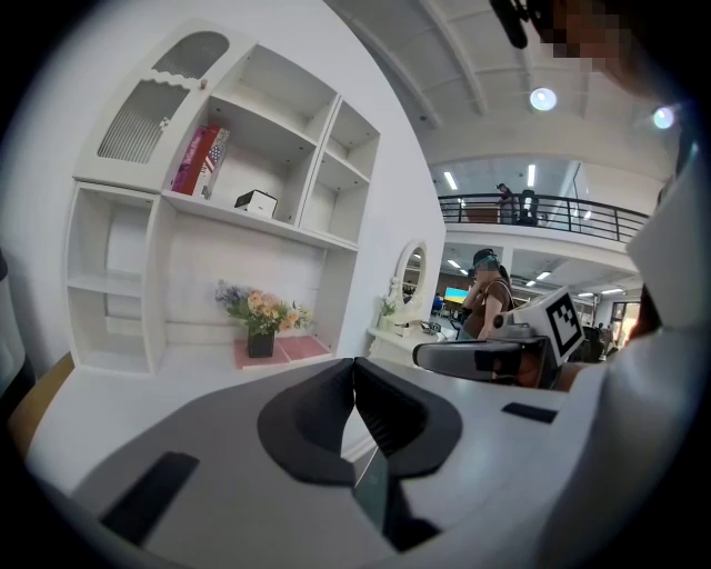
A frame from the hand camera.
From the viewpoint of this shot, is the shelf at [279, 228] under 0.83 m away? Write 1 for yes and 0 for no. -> 1
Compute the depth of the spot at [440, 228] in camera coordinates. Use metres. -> approximately 2.10 m
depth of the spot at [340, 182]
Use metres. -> approximately 0.75 m
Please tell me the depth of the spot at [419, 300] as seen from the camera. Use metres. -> approximately 1.76 m
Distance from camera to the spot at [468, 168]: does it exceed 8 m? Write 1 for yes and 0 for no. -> 0
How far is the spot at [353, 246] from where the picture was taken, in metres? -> approximately 0.70 m
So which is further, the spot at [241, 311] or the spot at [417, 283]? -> the spot at [417, 283]
